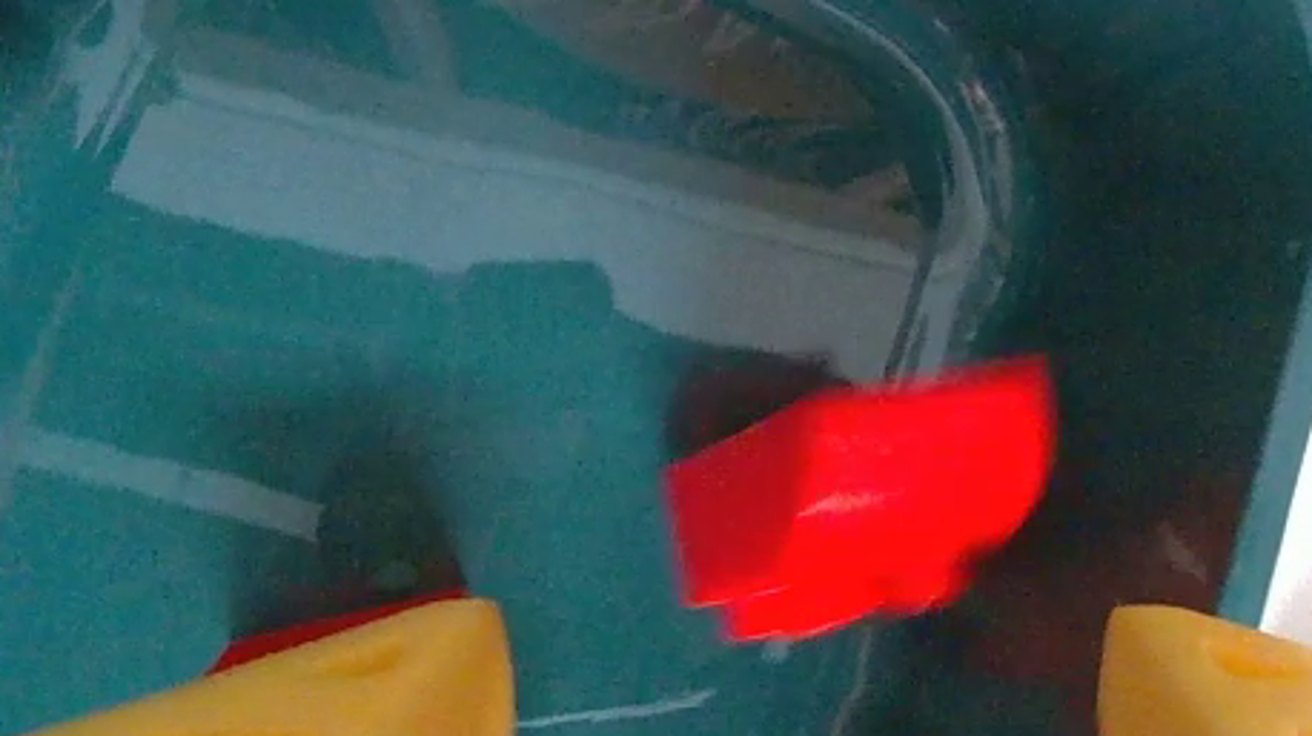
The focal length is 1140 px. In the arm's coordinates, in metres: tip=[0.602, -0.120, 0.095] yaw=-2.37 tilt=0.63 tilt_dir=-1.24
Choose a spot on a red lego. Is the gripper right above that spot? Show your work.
Red lego: at (855, 505)
Where the gripper would land: (653, 538)
Offset right in the image ≈ 0.015 m
Offset up in the image ≈ 0.009 m
Image right, in the arm's axes = (cos(yaw), sin(yaw)) = (cos(-2.37), sin(-2.37)) = (-0.717, -0.697)
Image up, in the arm's axes = (-sin(yaw), cos(yaw)) = (0.697, -0.717)
Move = offset right × image right + offset up × image up = 0.015 × (-0.717, -0.697) + 0.009 × (0.697, -0.717) = (-0.004, -0.017) m
Target = tip + move = (0.602, -0.120) + (-0.004, -0.017) = (0.598, -0.137) m
Distance to move = √((-0.004)² + (-0.017)²) = 0.017 m
Lined up (within 0.02 m)? 0.017 < 0.02, so yes
